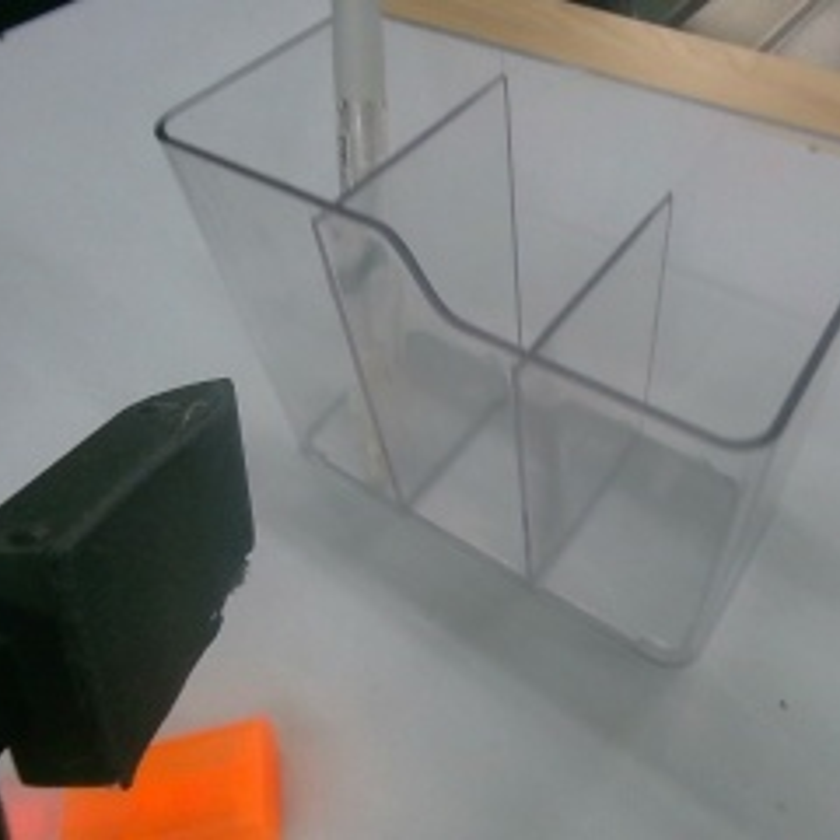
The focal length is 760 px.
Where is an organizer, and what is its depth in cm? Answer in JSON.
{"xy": [453, 376], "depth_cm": 14.1}
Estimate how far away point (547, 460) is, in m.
0.142
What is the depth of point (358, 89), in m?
0.169
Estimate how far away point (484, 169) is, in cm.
17.5
